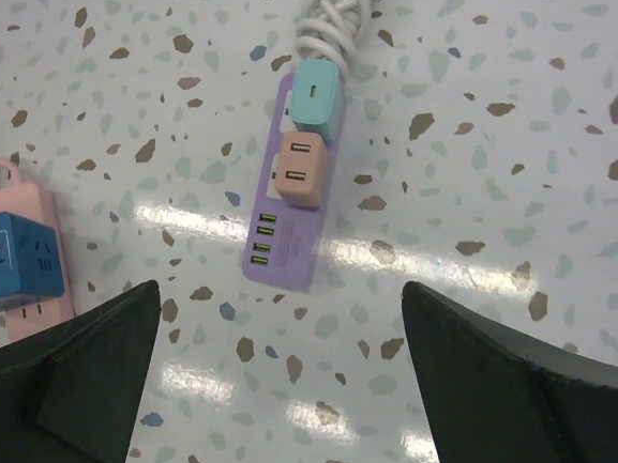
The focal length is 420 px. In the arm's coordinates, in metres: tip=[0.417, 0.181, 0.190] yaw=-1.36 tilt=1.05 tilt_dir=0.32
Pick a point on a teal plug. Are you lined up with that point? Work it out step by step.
Teal plug: at (316, 96)
Going straight down, the gripper lands at: (329, 302)
Gap right in the picture: about 0.002 m
Gap up in the picture: about 0.126 m
Picture right, in the arm's axes = (cos(yaw), sin(yaw)) = (cos(-1.36), sin(-1.36)) = (0.209, -0.978)
Picture up, in the arm's axes = (-sin(yaw), cos(yaw)) = (0.978, 0.209)
Move = gap right * picture right + gap up * picture up = 0.002 * (0.209, -0.978) + 0.126 * (0.978, 0.209) = (0.124, 0.024) m
Target = tip + move = (0.417, 0.181) + (0.124, 0.024) = (0.541, 0.205) m
Distance to move = sqrt(0.124^2 + 0.024^2) = 0.126 m
Lined up (within 0.02 m)? 0.126 >= 0.02, so no
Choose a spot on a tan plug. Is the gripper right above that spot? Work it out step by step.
Tan plug: at (300, 171)
Going straight down, the gripper lands at: (329, 302)
Gap right in the picture: about -0.008 m
Gap up in the picture: about 0.077 m
Picture right, in the arm's axes = (cos(yaw), sin(yaw)) = (cos(-1.36), sin(-1.36)) = (0.209, -0.978)
Picture up, in the arm's axes = (-sin(yaw), cos(yaw)) = (0.978, 0.209)
Move = gap right * picture right + gap up * picture up = -0.008 * (0.209, -0.978) + 0.077 * (0.978, 0.209) = (0.074, 0.024) m
Target = tip + move = (0.417, 0.181) + (0.074, 0.024) = (0.491, 0.205) m
Distance to move = sqrt(0.074^2 + 0.024^2) = 0.078 m
Lined up (within 0.02 m)? 0.078 >= 0.02, so no
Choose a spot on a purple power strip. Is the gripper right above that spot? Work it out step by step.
Purple power strip: at (286, 246)
Going straight down, the gripper lands at: (329, 302)
Gap right in the picture: about -0.026 m
Gap up in the picture: about 0.039 m
Picture right, in the arm's axes = (cos(yaw), sin(yaw)) = (cos(-1.36), sin(-1.36)) = (0.209, -0.978)
Picture up, in the arm's axes = (-sin(yaw), cos(yaw)) = (0.978, 0.209)
Move = gap right * picture right + gap up * picture up = -0.026 * (0.209, -0.978) + 0.039 * (0.978, 0.209) = (0.033, 0.034) m
Target = tip + move = (0.417, 0.181) + (0.033, 0.034) = (0.450, 0.215) m
Distance to move = sqrt(0.033^2 + 0.034^2) = 0.047 m
Lined up (within 0.02 m)? 0.047 >= 0.02, so no
